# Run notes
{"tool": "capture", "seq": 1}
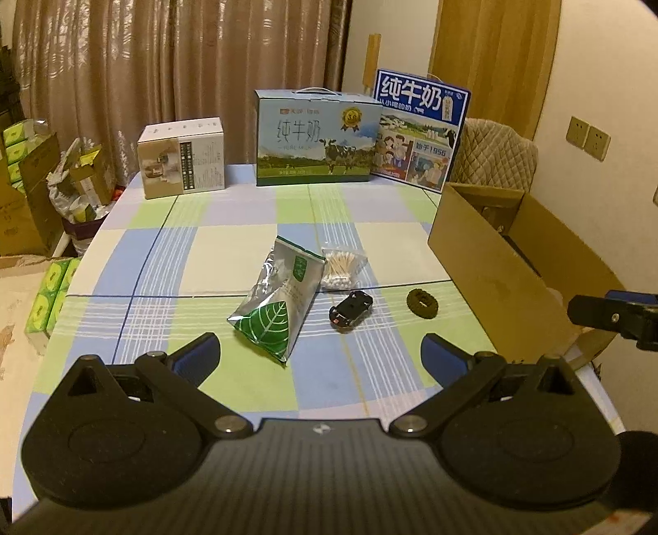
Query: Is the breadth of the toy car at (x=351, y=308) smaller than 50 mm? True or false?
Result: true
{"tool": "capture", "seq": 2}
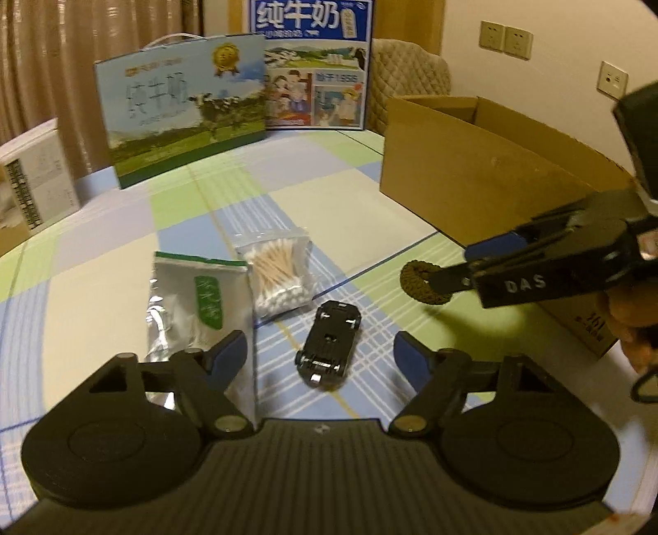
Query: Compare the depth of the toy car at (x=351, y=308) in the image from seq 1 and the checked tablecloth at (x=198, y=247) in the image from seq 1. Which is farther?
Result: the checked tablecloth
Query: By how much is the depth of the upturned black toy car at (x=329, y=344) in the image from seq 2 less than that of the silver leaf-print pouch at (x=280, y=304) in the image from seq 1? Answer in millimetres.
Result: 160 mm
